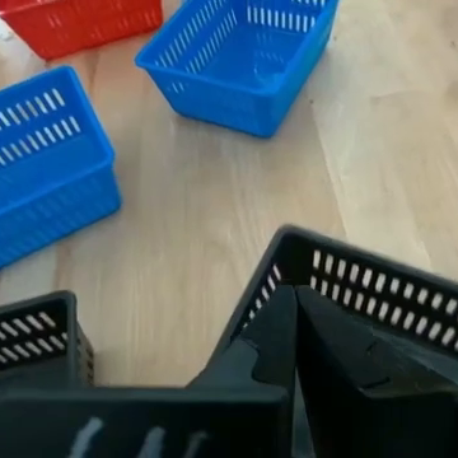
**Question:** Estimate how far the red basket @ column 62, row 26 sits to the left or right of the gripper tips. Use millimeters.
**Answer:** Roughly 184 millimeters to the left.

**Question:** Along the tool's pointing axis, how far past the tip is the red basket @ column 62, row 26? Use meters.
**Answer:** Around 0.318 meters to go.

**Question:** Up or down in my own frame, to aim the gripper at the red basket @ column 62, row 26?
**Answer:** It's up.

